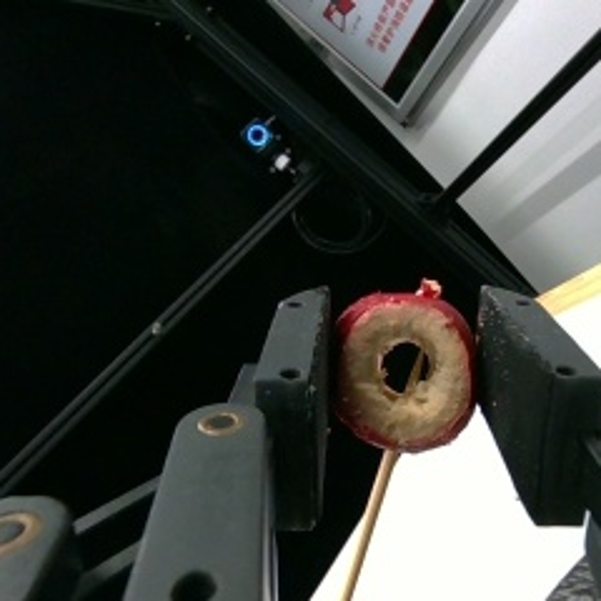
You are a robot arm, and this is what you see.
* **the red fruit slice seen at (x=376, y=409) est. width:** 21 millimetres
